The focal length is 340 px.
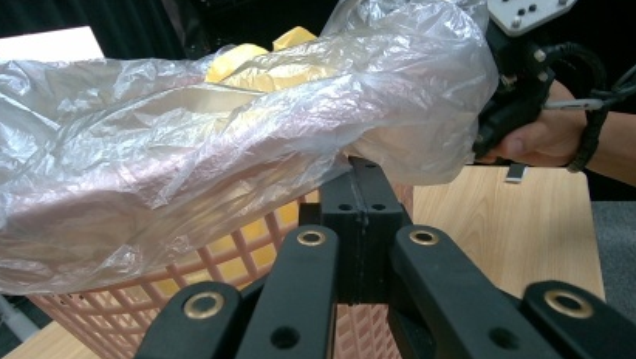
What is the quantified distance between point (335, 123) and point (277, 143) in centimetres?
2.2

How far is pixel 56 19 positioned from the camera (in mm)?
1774

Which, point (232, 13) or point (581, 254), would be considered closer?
point (581, 254)

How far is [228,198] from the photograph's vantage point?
0.119 m

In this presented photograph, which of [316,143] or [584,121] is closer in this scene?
[316,143]

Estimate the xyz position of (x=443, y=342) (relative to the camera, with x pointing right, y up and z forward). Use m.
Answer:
(0.021, -0.027, 0.056)

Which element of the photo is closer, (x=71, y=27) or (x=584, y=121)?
(x=584, y=121)

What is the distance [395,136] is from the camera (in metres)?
0.151

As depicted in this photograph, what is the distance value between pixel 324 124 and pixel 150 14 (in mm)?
2601

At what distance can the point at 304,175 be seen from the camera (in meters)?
0.115

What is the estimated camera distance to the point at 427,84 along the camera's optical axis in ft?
0.493

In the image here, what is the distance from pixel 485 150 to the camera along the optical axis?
0.251 m

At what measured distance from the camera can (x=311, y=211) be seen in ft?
0.343

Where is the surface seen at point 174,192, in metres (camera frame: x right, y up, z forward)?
(-0.045, -0.004, 0.106)

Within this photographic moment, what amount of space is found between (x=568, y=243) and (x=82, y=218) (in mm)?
441

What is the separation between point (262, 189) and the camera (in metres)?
0.116

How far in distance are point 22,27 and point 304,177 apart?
2240 mm

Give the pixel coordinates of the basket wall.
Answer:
(248, 249)
